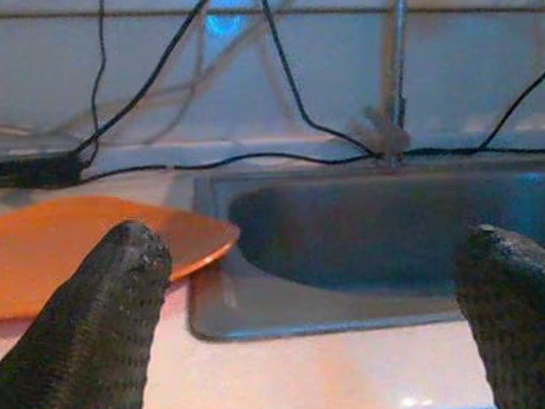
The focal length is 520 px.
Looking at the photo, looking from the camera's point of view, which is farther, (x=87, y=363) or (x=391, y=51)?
(x=391, y=51)

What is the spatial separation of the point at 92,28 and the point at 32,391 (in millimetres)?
659

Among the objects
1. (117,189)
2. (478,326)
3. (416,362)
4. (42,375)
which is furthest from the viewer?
(117,189)

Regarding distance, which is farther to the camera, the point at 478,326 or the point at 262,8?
the point at 262,8

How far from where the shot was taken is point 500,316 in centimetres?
8.5

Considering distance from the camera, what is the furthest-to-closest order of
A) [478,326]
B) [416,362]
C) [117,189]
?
[117,189]
[416,362]
[478,326]

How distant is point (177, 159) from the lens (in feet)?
2.305

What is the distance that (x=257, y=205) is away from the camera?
0.604 metres

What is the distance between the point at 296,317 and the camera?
0.276m

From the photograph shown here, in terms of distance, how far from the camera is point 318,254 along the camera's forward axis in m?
0.654

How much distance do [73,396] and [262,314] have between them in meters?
0.222

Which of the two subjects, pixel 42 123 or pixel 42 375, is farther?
pixel 42 123

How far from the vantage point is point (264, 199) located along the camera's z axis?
61.4 cm

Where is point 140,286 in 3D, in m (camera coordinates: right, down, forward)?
(-0.022, 0.014, 0.086)

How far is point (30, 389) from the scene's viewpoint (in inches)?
2.36

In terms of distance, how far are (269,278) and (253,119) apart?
0.414 metres

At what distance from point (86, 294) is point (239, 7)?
63.7 centimetres

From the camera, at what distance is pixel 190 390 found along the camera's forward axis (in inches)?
8.49

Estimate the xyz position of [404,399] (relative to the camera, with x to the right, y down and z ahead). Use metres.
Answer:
(0.053, 0.079, 0.208)

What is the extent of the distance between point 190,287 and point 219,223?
97 mm

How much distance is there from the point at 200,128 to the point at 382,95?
0.253m

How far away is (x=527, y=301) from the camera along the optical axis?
0.256 feet

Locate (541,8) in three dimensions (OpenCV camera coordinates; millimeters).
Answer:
(365, -265, 712)
